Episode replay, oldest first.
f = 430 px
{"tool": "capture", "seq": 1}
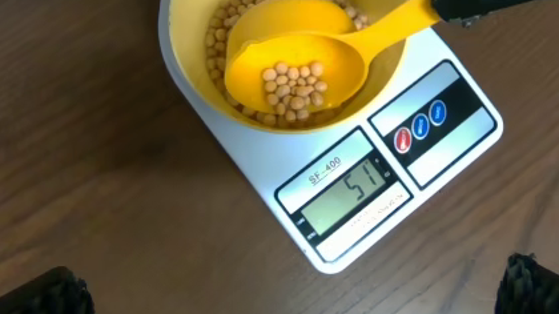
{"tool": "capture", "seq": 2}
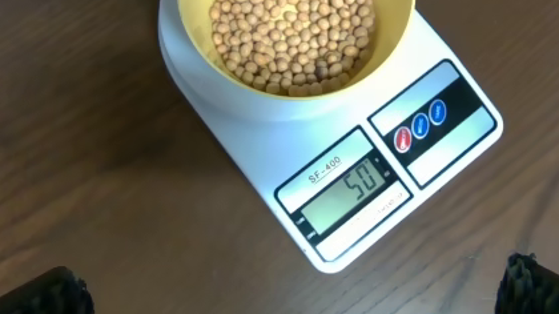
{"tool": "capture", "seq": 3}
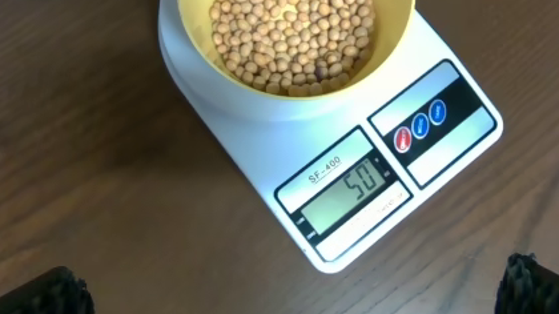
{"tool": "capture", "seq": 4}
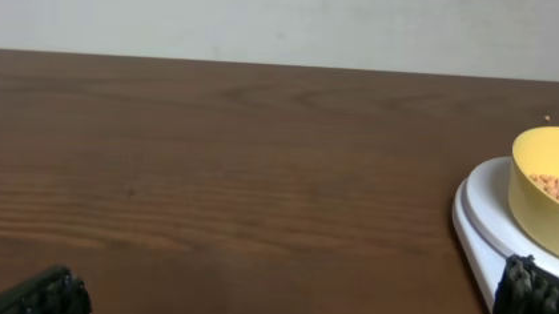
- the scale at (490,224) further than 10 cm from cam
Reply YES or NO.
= YES.
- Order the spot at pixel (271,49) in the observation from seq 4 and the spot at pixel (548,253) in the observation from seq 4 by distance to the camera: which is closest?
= spot at pixel (548,253) in the observation from seq 4
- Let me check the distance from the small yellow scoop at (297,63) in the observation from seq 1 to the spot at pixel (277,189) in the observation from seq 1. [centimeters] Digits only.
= 9
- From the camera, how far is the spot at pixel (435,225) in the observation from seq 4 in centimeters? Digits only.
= 35
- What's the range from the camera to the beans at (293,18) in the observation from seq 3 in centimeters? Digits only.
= 25
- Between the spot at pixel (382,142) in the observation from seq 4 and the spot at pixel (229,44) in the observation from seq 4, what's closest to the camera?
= spot at pixel (382,142) in the observation from seq 4
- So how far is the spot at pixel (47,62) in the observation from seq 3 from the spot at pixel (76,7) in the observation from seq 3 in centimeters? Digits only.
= 4
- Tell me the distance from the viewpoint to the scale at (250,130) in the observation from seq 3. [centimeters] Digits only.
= 26
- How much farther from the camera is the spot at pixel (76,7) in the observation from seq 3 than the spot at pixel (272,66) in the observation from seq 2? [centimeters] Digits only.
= 6
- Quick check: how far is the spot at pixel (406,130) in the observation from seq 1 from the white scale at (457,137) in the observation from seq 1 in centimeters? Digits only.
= 3
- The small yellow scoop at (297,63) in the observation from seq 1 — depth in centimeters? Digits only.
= 20
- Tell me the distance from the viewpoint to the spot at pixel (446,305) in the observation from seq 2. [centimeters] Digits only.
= 27
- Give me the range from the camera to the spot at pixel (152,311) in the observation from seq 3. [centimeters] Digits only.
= 27
